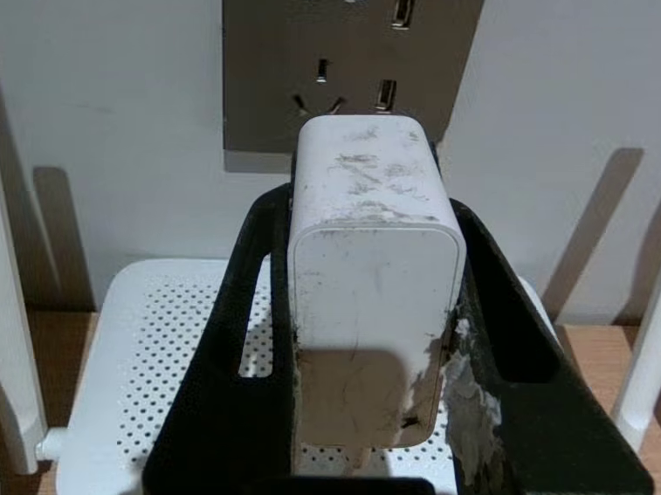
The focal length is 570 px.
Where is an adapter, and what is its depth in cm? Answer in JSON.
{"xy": [374, 278], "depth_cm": 9.5}
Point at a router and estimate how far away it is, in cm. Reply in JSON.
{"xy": [148, 366], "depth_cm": 22.2}
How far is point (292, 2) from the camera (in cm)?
18.5
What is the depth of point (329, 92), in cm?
21.0
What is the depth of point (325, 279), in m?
0.10
